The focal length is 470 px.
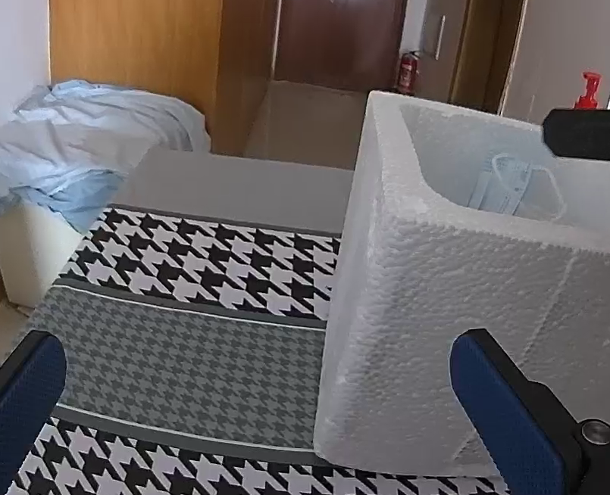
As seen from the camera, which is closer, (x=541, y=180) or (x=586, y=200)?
(x=586, y=200)

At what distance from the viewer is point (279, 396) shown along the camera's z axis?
282 mm

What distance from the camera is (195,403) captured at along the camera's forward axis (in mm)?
267

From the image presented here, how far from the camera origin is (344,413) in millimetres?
210

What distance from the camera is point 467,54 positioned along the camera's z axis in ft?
8.460

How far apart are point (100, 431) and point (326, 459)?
0.127 metres

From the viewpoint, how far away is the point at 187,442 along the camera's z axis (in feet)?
0.796

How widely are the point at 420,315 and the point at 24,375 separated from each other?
135 millimetres

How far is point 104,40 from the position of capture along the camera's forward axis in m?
1.274

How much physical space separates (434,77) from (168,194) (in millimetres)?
3104

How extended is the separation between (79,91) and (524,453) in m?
1.525

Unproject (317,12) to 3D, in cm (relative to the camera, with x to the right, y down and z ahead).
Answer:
(13.2, -190.0, 345.8)

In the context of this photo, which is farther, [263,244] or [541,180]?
[263,244]

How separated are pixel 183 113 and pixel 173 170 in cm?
88.1

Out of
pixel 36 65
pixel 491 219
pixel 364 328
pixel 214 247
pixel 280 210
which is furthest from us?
pixel 36 65

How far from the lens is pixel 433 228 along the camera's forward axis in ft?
0.501

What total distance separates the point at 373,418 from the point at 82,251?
0.282 m

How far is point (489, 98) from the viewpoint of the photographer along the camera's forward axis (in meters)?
2.472

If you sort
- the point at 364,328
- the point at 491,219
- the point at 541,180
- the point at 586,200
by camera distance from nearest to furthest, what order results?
the point at 491,219, the point at 364,328, the point at 586,200, the point at 541,180

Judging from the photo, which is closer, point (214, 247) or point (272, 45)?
point (214, 247)

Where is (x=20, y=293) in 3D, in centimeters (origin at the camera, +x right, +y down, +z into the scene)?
(-84.2, 15.7, 120.6)

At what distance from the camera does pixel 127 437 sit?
236 millimetres

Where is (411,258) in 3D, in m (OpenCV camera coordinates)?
(0.037, 0.004, 0.159)
